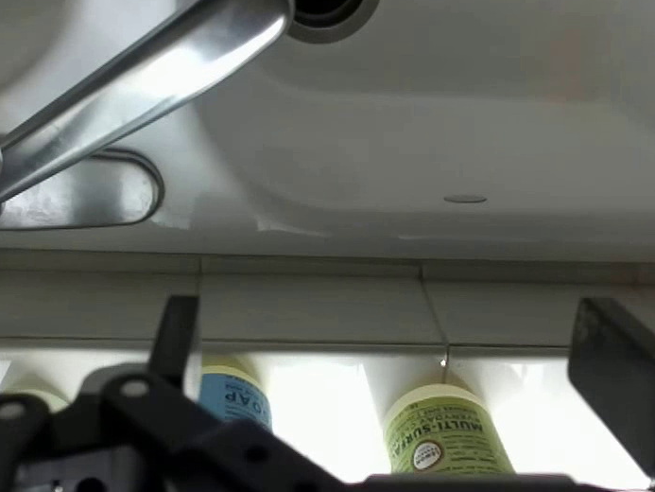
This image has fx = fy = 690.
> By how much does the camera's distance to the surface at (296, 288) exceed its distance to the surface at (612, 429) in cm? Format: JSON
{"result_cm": 31.8}
